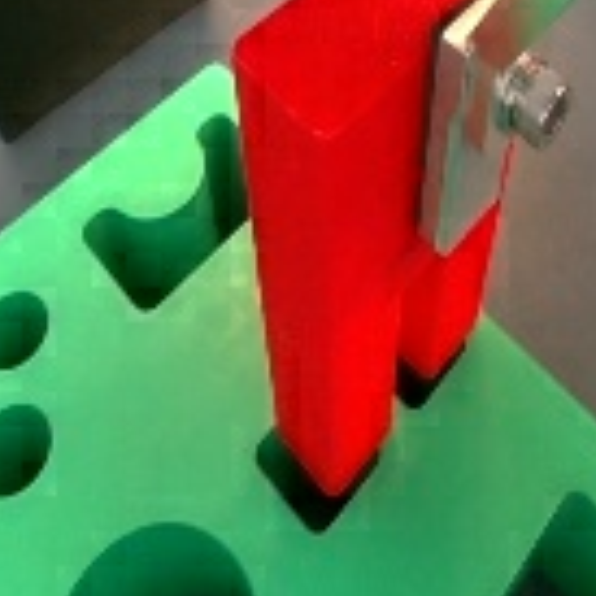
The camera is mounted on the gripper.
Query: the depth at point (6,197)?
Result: 30.9 centimeters
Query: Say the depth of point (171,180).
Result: 24.1 centimeters
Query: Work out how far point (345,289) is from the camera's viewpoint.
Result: 13.3 centimeters
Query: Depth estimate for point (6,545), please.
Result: 18.6 centimeters
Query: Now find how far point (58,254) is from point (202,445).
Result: 7.4 centimeters
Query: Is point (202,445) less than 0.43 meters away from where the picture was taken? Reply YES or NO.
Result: YES
